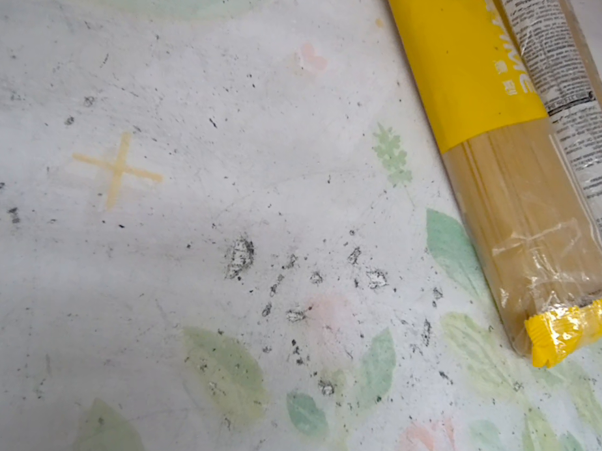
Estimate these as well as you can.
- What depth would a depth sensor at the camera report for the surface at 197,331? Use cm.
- Maybe 17.6 cm.
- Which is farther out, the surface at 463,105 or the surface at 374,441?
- It's the surface at 463,105.
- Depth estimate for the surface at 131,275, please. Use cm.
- Maybe 17.2 cm.
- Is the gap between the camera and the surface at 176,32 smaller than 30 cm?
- yes
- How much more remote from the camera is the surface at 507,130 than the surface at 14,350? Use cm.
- About 9.3 cm further away.
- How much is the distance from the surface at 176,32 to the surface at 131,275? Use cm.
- ~11.1 cm
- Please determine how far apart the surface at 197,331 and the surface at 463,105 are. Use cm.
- About 17.9 cm.
